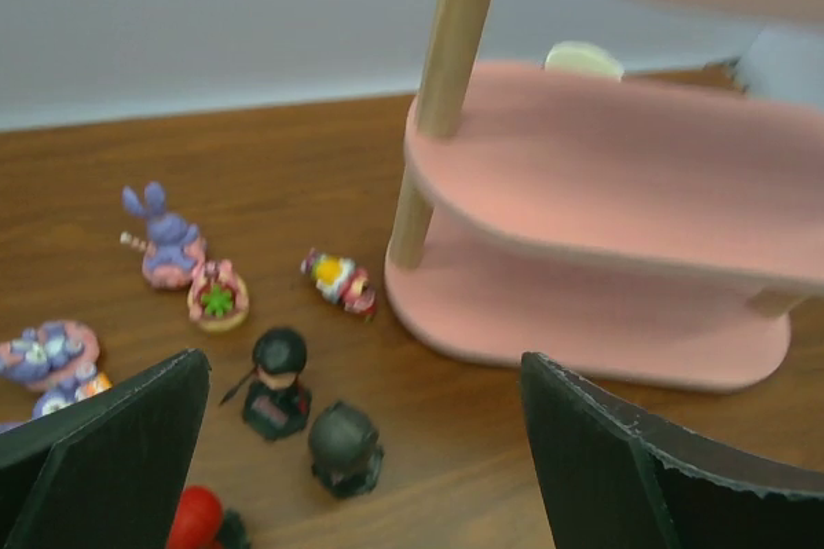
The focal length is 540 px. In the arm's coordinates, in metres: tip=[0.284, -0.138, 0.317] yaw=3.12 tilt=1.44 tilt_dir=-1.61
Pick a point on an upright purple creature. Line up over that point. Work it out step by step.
Upright purple creature: at (161, 233)
Spot straight below the gripper: (342, 538)
Offset right in the image ≈ -0.170 m
Offset up in the image ≈ 0.235 m
Image right, in the arm's axes = (cos(yaw), sin(yaw)) = (cos(3.12), sin(3.12)) = (-1.000, 0.022)
Image up, in the arm's axes = (-sin(yaw), cos(yaw)) = (-0.022, -1.000)
Move = offset right × image right + offset up × image up = -0.170 × (-1.000, 0.022) + 0.235 × (-0.022, -1.000) = (0.165, -0.239) m
Goal = tip + move = (0.284, -0.138) + (0.165, -0.239) = (0.449, -0.377) m
Length of the move = √(0.165² + (-0.239)²) = 0.290 m
Lined up already (within 0.02 m)? 0.290 ≥ 0.02, so no
